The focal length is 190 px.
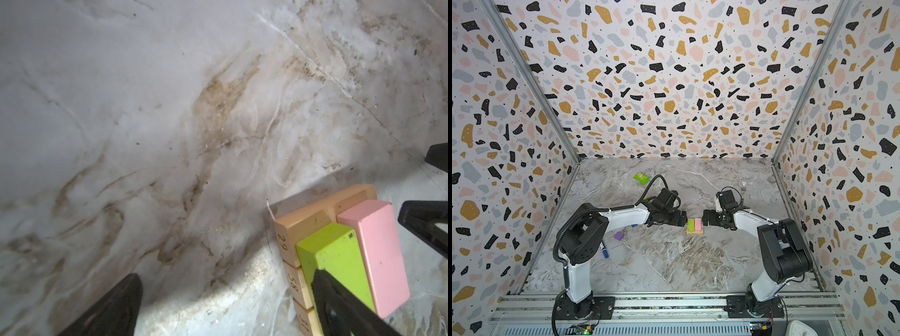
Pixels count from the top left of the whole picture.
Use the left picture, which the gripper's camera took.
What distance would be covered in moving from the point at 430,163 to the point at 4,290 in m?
0.294

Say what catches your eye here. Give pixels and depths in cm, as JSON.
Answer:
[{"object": "tan bars", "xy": [304, 224], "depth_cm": 11.0}, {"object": "lime bar", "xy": [336, 256], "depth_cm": 9.7}]

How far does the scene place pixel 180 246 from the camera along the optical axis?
0.103 meters

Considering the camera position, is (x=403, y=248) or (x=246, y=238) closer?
(x=246, y=238)

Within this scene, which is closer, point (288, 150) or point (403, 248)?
point (288, 150)

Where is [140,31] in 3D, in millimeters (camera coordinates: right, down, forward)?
(-43, -66, 102)

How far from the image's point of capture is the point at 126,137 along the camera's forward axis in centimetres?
9.8

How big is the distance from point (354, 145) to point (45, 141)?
18.8cm

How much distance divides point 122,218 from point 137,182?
0.060ft

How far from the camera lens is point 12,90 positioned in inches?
3.37

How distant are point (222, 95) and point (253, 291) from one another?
11.3cm

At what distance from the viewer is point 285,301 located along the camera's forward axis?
0.120 metres

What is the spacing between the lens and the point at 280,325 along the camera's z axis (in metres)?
0.119

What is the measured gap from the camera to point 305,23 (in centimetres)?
13.3

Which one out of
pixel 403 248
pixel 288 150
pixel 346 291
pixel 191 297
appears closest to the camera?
pixel 346 291

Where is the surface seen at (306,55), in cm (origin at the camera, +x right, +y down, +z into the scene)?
(5.6, -7.2, 13.2)

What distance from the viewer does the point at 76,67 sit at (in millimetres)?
93

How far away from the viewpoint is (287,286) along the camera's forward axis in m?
0.122
